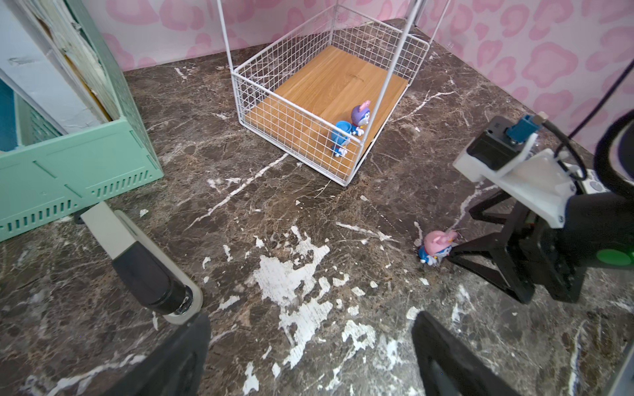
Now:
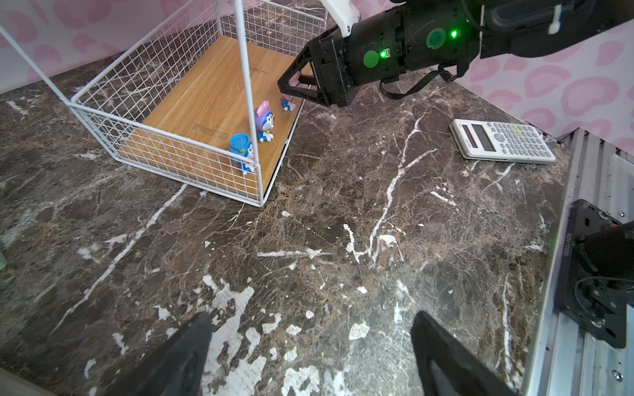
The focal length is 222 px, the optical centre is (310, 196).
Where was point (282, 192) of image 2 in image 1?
[363, 180]
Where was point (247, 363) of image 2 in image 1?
[317, 303]
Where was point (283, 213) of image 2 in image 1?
[362, 197]
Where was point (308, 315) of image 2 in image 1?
[372, 284]
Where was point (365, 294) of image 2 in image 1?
[427, 286]
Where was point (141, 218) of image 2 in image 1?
[252, 170]
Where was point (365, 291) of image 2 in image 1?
[426, 283]
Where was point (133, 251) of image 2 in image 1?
[243, 191]
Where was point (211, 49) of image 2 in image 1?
[320, 55]
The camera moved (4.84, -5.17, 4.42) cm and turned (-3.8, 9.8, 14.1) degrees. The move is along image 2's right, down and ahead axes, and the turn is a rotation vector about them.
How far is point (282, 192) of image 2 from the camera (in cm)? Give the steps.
In image 1: (363, 180)
Lens distortion: small
Corrected for the turn = (363, 180) rotated by (3.8, -9.8, -14.1) degrees = (318, 158)
Parallax in x = 318 - 282 = 36 px
Pixels from centre = 318 - 310 = 8 px
Depth = (focal length * move right - pixels from centre * move ahead) / parallax = (222 * 4.84 - 8 * 4.42) / 36 = (1074.48 - 35.36) / 36 = 1039.12 / 36 = 28.9 cm
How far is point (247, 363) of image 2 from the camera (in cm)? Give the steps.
In image 1: (317, 303)
Lens distortion: small, but non-square pixels can throw off triangulation
Depth by eye ~ 20.5 cm
